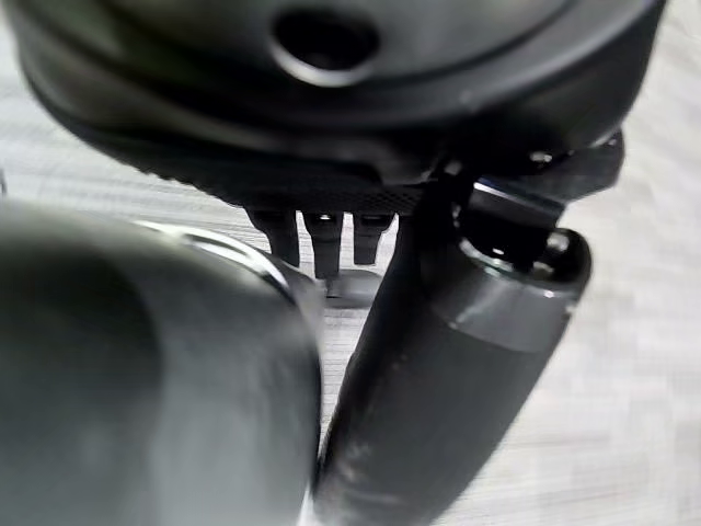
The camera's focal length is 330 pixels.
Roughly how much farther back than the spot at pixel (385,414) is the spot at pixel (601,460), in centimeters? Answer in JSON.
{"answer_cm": 56.6}
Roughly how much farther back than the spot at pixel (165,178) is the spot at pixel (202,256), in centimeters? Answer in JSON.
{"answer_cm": 2.4}
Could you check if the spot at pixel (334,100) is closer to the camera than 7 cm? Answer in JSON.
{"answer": true}
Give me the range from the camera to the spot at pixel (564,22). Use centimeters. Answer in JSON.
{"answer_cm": 3.9}
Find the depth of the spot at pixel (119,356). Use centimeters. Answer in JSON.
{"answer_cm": 6.6}
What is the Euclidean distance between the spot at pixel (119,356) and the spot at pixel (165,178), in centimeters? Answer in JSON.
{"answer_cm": 3.9}
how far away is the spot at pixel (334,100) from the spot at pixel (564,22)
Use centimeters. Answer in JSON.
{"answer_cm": 3.0}
